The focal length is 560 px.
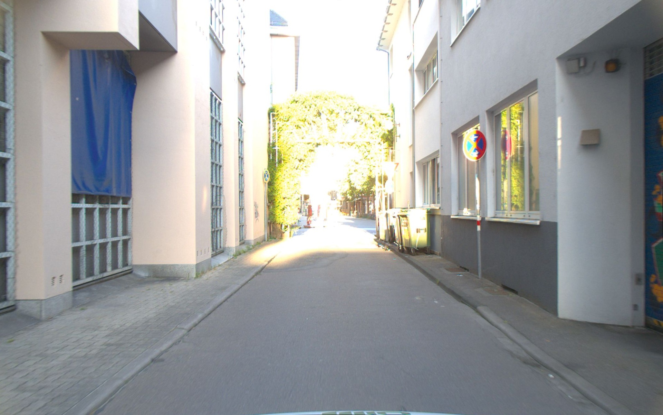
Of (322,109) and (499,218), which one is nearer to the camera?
(499,218)

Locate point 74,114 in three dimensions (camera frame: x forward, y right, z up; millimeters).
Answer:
(8881, -4188, 1359)

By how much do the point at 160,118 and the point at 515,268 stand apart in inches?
300

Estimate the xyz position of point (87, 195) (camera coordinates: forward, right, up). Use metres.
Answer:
(9.34, -4.18, 0.14)

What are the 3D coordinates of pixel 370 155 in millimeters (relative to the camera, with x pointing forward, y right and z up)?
(27418, 1625, 2281)

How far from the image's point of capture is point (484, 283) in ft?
34.2

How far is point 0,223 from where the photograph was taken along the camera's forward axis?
704cm

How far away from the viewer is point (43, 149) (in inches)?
287

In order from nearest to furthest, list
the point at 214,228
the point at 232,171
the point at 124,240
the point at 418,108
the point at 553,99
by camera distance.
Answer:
the point at 553,99 → the point at 124,240 → the point at 214,228 → the point at 232,171 → the point at 418,108

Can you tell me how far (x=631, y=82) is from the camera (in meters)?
7.06

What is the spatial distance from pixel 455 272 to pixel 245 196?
36.0 feet

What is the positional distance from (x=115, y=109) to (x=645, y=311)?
9.45 metres

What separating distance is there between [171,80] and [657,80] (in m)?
8.95

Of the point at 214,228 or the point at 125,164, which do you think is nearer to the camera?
the point at 125,164

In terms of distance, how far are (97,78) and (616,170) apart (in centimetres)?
844

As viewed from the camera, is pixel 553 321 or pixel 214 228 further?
pixel 214 228

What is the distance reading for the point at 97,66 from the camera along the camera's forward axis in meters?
9.79

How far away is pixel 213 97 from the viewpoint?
15.6 m

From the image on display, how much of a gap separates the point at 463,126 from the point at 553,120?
547cm

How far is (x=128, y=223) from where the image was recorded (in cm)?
1165

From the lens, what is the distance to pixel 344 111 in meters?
26.9

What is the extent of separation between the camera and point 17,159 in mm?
7229

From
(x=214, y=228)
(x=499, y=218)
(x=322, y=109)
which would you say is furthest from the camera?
(x=322, y=109)
